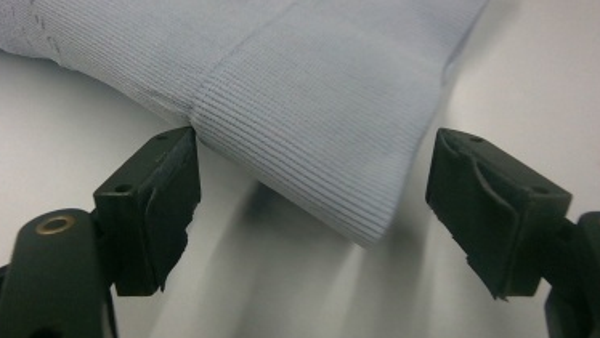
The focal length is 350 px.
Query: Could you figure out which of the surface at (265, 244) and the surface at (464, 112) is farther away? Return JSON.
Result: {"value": "surface at (464, 112)"}
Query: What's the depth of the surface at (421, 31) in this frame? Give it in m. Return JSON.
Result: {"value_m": 0.128}
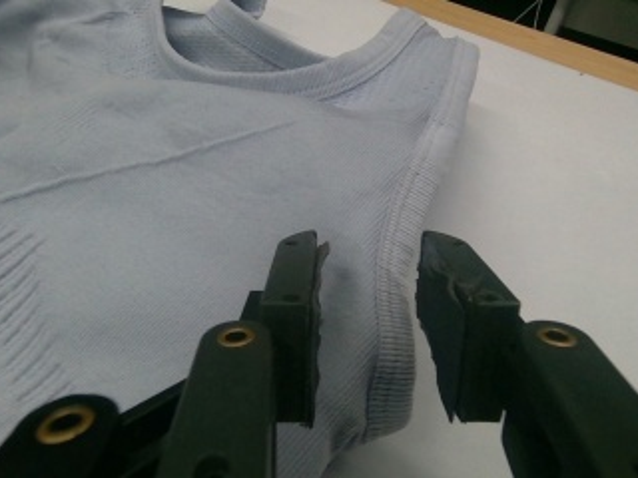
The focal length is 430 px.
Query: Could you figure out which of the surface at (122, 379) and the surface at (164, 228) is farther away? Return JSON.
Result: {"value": "surface at (164, 228)"}
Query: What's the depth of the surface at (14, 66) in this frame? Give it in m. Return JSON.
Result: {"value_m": 0.204}
